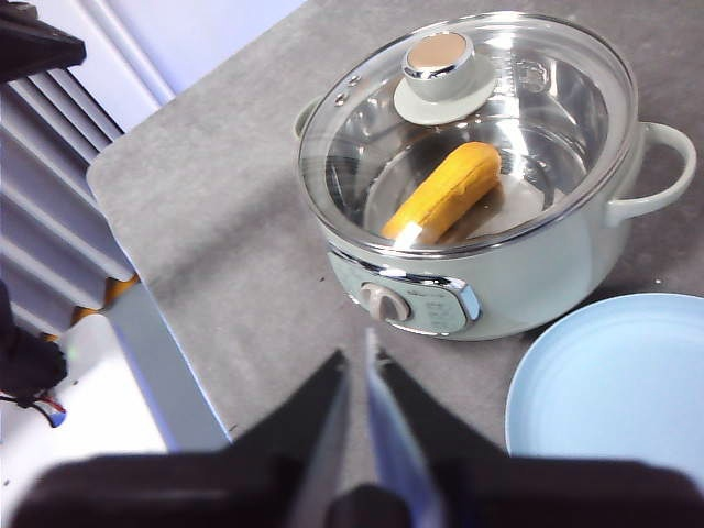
<question>If the robot shifts sideways to the camera's right, does it go toward or away from the steamer near <484, 198>?</question>
<answer>toward</answer>
<question>For a person standing where the camera is and facing the same way, which hand, left or right, is farther from the steamer near <484, 198>?</question>
<answer>left</answer>
<question>To slide the plate near <616, 385> toward the centre of the photo, which side of it should I push, left or right?</question>
<answer>right</answer>
